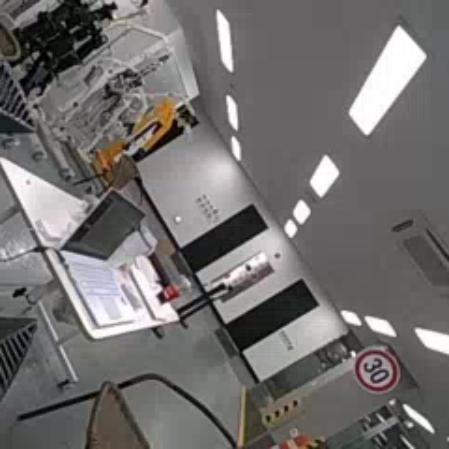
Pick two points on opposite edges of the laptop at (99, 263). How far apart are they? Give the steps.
Real span ≈ 34.8 cm
Edge pixels: (95, 320), (104, 195)
Span in pixels = √((104 − 95)² + (320 − 195)²) = 125 px
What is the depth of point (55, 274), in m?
1.049
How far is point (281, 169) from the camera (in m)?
6.970
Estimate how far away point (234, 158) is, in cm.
940.7
